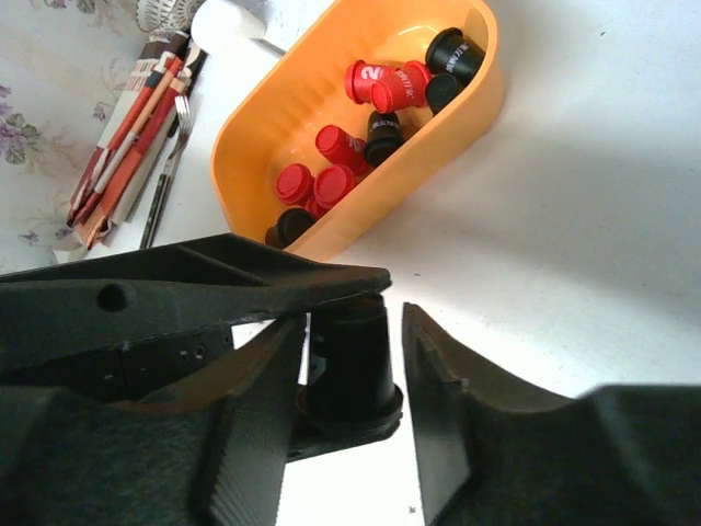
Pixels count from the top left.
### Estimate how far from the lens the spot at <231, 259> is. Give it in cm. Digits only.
15.0

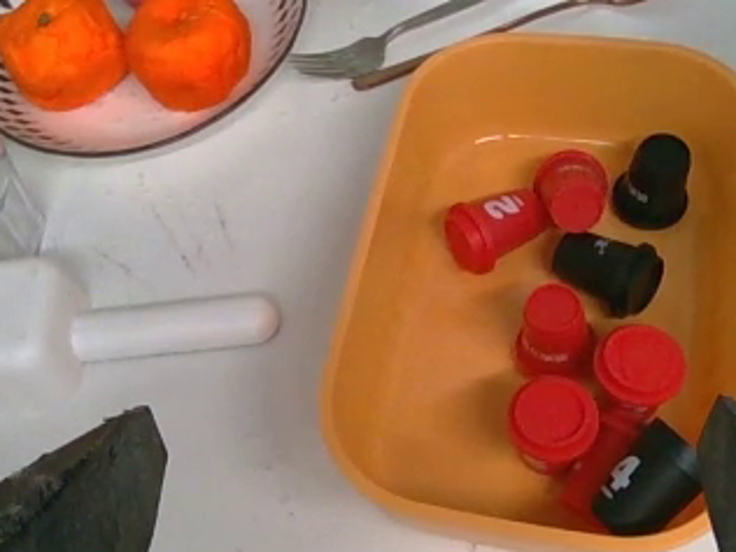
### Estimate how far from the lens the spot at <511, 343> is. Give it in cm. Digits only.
42.6

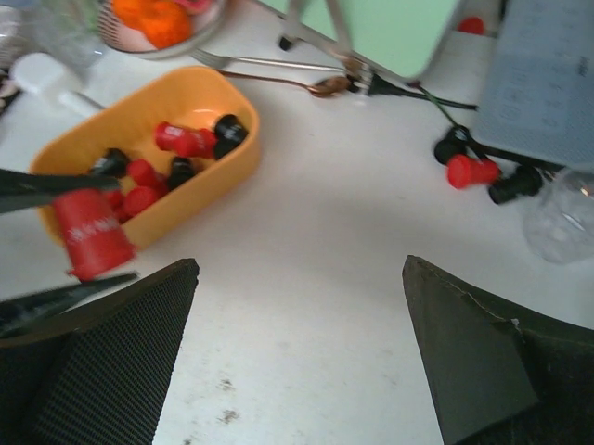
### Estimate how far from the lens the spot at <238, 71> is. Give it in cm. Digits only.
51.9

